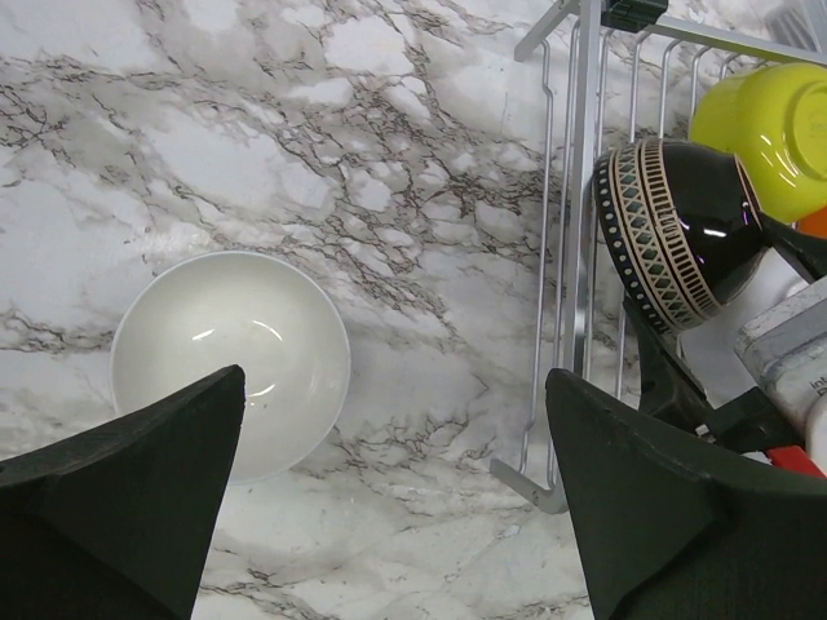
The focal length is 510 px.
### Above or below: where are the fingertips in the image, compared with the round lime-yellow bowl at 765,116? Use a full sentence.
The fingertips appear below the round lime-yellow bowl at 765,116 in the image.

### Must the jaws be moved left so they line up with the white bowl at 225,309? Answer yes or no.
yes

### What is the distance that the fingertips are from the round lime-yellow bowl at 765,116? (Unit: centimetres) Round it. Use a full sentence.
The distance separating the round lime-yellow bowl at 765,116 from the fingertips is 30 centimetres.

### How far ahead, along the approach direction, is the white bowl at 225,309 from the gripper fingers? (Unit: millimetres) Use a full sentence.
Projected onto the approach axis, the distance from the fingertips to the white bowl at 225,309 comes to 125 millimetres.

